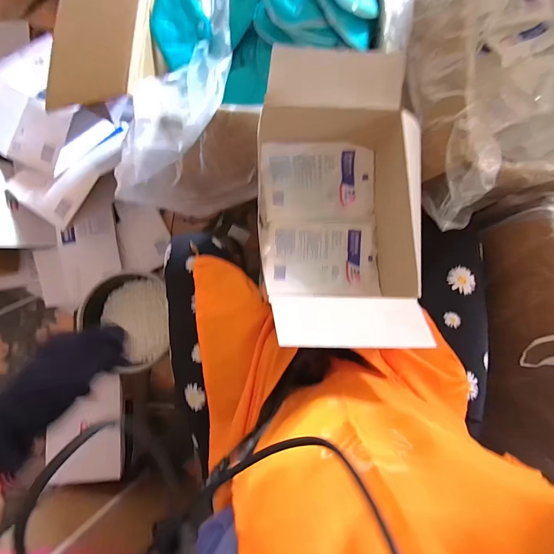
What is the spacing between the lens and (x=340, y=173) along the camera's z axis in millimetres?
518

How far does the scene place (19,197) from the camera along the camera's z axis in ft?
2.878

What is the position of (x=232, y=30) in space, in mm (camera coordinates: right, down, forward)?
(-81, -444, 552)

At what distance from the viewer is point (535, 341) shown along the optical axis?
0.493 m

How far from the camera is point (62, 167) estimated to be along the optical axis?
2.761 feet

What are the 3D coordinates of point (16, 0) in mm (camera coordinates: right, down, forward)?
(-916, -971, 1074)

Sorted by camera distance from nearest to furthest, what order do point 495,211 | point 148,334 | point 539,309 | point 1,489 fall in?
point 1,489
point 539,309
point 495,211
point 148,334

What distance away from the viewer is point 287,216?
0.504 metres

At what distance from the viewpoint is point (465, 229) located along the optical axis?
50.9 centimetres

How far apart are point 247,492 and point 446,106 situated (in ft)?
1.934

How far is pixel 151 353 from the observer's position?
77.6 cm

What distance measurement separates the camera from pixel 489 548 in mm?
177

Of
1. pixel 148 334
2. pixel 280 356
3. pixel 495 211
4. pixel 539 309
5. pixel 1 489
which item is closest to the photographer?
pixel 1 489

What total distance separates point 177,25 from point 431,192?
1.778 feet

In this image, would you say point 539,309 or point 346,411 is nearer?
point 346,411

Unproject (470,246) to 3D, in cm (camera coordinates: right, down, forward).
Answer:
(32.1, -5.1, 50.9)

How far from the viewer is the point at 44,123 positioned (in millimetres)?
812

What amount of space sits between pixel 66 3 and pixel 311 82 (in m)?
0.458

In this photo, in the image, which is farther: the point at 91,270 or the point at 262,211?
the point at 91,270

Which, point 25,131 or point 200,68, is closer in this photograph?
point 200,68

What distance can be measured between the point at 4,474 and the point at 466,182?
651 mm

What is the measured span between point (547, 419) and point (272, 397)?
44.3cm

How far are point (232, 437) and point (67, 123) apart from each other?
89.9 centimetres
